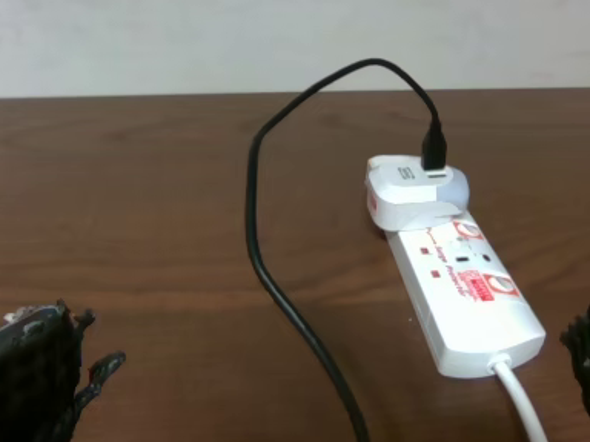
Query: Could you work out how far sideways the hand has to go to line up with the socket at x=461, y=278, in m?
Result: 0.085 meters right.
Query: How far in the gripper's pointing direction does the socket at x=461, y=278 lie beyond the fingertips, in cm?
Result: 17.3 centimeters.
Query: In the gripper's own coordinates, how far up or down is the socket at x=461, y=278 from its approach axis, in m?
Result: 0.112 meters down.
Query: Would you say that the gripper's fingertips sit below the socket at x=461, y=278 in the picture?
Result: Yes.
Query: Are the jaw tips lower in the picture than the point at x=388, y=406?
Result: No.
